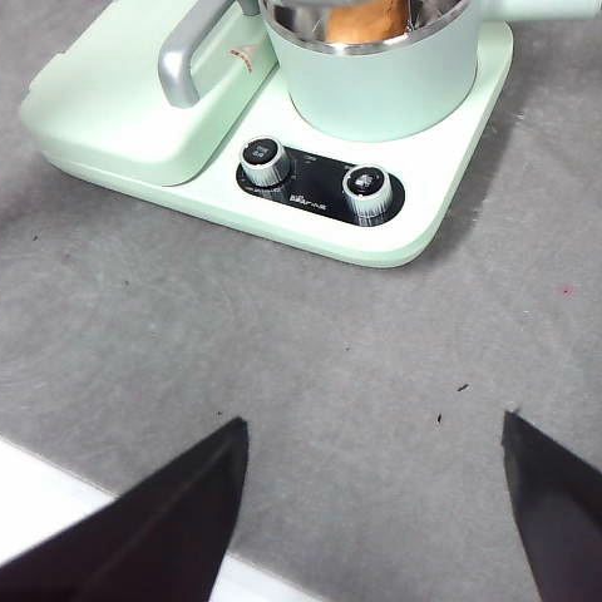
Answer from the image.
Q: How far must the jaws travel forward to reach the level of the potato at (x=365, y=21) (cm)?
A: 31.9 centimetres.
